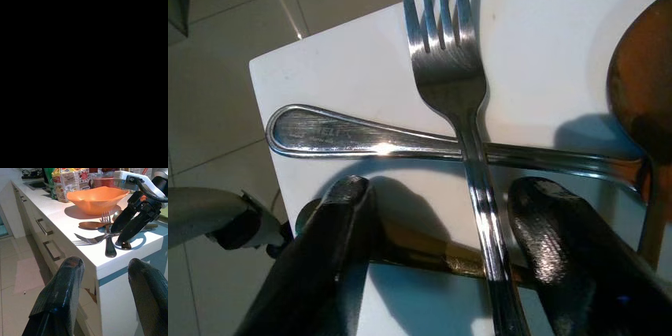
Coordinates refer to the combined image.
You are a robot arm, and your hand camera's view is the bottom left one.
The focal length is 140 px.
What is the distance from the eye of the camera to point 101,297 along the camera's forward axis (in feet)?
1.059

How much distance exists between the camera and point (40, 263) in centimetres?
131.4

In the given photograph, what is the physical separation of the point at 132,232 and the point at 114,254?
5.3cm

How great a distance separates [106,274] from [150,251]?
11.4 centimetres

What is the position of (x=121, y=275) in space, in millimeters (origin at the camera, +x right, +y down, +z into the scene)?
(85, 53, 315)

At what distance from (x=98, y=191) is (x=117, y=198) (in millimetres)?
155

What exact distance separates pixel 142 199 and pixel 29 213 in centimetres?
87.6

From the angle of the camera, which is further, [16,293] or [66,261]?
[16,293]

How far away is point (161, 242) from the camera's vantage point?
1.000 ft

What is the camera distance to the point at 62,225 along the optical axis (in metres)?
0.398

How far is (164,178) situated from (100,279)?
0.714 feet

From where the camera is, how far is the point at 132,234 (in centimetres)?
26.2

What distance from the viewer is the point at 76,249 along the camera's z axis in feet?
1.005

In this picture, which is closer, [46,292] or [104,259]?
[46,292]

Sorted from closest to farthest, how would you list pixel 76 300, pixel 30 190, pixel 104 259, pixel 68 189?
pixel 76 300, pixel 104 259, pixel 68 189, pixel 30 190

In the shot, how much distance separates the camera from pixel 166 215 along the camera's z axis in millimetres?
358

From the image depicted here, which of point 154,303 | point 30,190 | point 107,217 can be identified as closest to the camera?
point 154,303

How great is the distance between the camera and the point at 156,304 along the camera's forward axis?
0.059 metres

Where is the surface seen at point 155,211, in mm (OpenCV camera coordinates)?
(125, -70, 242)

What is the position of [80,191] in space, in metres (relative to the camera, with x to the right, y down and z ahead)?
(-0.013, -0.205, 0.488)

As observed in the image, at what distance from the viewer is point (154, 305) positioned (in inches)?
2.39

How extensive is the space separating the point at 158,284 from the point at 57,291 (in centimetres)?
4.6

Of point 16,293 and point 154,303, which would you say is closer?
point 154,303
